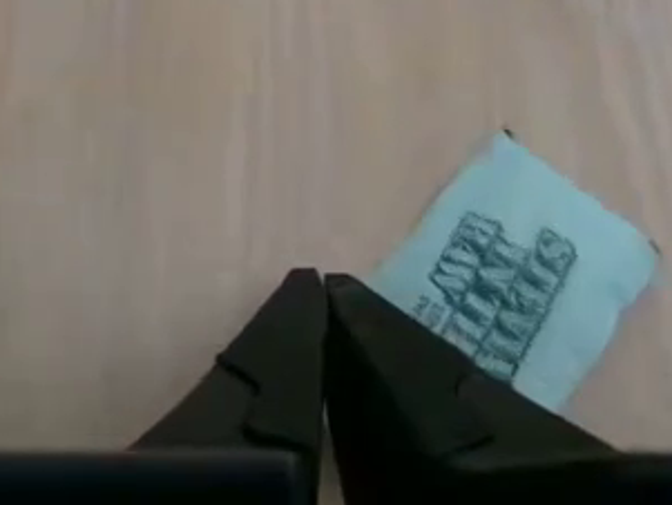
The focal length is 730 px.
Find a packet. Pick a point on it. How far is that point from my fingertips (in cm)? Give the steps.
Where the fingertips would meet: pixel (315, 298), depth ≈ 10.9 cm
Packet: pixel (436, 298), depth ≈ 11.1 cm
Ahead = object depth - fingertip depth = 11.1 - 10.9 = 0.2 cm
Right of the fingertips ≈ 1.9 cm
Down from the fingertips ≈ 0.0 cm
Straight-line distance = √(ahead² + right² + down²) = √(0.2² + 1.9² + 0.0²) = 1.9 cm
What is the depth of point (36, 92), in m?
0.110
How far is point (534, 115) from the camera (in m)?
0.126
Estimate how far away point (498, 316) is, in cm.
11.2
